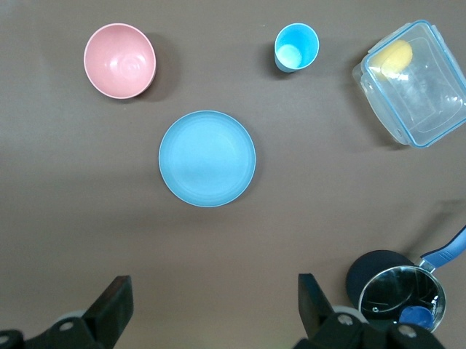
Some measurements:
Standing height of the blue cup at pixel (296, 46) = 0.06 metres
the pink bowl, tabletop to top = 0.05 metres
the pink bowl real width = 0.13 metres
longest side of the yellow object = 0.08 metres
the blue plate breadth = 0.20 metres
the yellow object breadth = 0.05 metres
